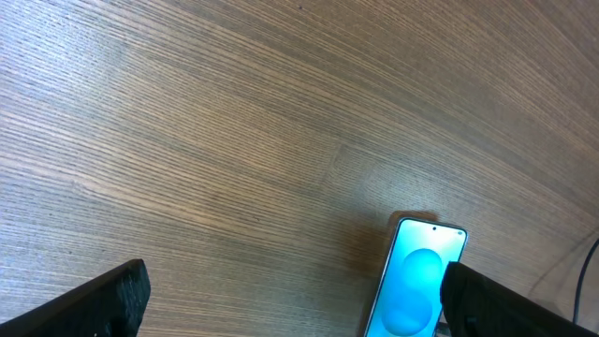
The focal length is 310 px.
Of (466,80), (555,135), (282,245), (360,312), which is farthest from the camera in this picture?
(555,135)

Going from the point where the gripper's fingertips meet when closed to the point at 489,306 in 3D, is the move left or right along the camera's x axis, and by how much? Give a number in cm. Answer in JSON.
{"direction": "right", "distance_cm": 4.8}

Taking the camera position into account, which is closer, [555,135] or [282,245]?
[282,245]

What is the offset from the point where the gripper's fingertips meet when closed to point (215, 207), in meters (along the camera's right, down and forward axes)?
(-0.062, -0.005, 0.133)

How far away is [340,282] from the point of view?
0.917ft

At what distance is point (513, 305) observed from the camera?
0.067 meters

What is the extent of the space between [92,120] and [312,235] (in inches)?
7.10

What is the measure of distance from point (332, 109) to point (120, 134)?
152 mm

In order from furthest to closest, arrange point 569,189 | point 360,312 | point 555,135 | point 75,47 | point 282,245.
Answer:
point 569,189, point 555,135, point 360,312, point 282,245, point 75,47

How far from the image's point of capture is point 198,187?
22.1cm

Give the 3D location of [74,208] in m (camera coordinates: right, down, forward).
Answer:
(-0.149, 0.026, 0.198)

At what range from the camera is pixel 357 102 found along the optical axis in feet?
0.807

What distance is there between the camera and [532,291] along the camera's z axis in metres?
0.377

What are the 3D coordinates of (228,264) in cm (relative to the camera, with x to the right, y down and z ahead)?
(-5.7, 7.6, 24.1)

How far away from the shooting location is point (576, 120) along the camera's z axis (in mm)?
334

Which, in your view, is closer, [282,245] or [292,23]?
[292,23]

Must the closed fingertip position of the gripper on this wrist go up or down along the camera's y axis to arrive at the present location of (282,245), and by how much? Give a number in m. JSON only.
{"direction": "down", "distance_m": 0.030}

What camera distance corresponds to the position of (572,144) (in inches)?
13.42

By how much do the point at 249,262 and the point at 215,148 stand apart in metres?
0.097

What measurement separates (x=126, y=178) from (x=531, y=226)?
0.416 meters

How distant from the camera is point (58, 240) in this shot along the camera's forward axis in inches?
7.84

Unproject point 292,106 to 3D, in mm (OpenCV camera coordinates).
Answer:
(-6, -48, 230)

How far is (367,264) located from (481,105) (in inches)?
7.33

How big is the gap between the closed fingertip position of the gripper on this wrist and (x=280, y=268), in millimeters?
169

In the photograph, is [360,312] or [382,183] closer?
[382,183]

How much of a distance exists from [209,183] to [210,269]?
0.070m

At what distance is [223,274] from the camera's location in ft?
0.792
